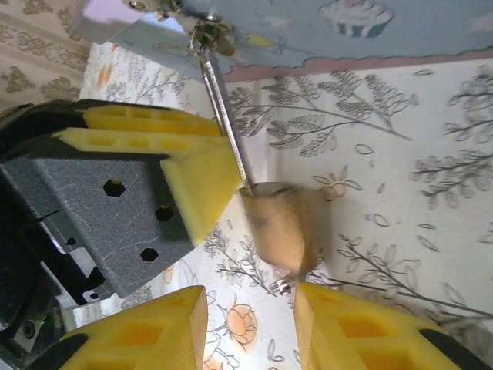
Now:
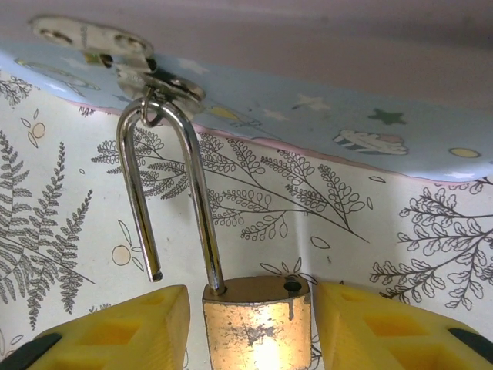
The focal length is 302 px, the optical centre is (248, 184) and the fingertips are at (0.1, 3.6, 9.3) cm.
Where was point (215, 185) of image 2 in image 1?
[284, 117]
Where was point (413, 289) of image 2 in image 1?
[462, 183]
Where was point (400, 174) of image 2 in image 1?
[446, 57]
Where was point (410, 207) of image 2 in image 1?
[461, 93]
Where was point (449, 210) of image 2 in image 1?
out of view
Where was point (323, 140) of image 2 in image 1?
[333, 36]
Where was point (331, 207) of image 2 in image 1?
[376, 113]
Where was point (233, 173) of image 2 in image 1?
[297, 103]
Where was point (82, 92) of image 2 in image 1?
[193, 64]
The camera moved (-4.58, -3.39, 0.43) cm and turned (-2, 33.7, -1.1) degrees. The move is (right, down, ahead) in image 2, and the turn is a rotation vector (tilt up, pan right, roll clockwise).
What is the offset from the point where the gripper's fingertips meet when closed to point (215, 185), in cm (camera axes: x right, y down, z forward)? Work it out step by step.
Match in image 1: (284, 117)
Lens distortion: small
With the camera's turn undone = (284, 117) rotated by (2, -33.7, 1.1) degrees = (96, 96)
Disparity in x = 96 − 215 = -119 px
Pixels from centre = 96 − 248 = -152 px
Depth = (focal length × move right − pixels from centre × move ahead) ÷ disparity = (302 × (-4.58) − (-152) × 0.43) ÷ (-119) = (-1383.16 − (-65.36)) ÷ (-119) = -1317.8 ÷ (-119) = 11.1 cm
Right of the camera = (x − centre x) × depth ÷ focal length = (215 − 248) × 11.1 ÷ 302 = -1.2 cm
Down from the camera = (y − centre y) × depth ÷ focal length = (185 − 184) × 11.1 ÷ 302 = 0.0 cm
From the fingertips = (right, down, depth) − fingertips = (-1.2, 0.0, 11.1) − (0.1, 3.6, 9.3) = (-1.3, -3.6, 1.8) cm
If I closed now, would that point be between the fingertips? no
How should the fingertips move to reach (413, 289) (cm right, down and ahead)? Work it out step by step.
Match in image 1: (462, 183)
Lens distortion: small
With the camera's turn undone = (462, 183) rotated by (2, -33.7, 1.1) degrees = (257, 175)
Disparity in x = 257 − 413 = -156 px
Pixels from centre = 257 − 248 = 9 px
Depth = (focal length × move right − pixels from centre × move ahead) ÷ disparity = (302 × (-4.58) − 9 × 0.43) ÷ (-156) = (-1383.16 − 3.87) ÷ (-156) = -1387.03 ÷ (-156) = 8.9 cm
Right of the camera = (x − centre x) × depth ÷ focal length = (413 − 248) × 8.9 ÷ 302 = 4.9 cm
Down from the camera = (y − centre y) × depth ÷ focal length = (289 − 184) × 8.9 ÷ 302 = 3.1 cm
From the fingertips = (right, down, depth) − fingertips = (4.9, 3.1, 8.9) − (0.1, 3.6, 9.3) = (4.8, -0.5, -0.4) cm
If I closed now, would that point be between the fingertips? maybe
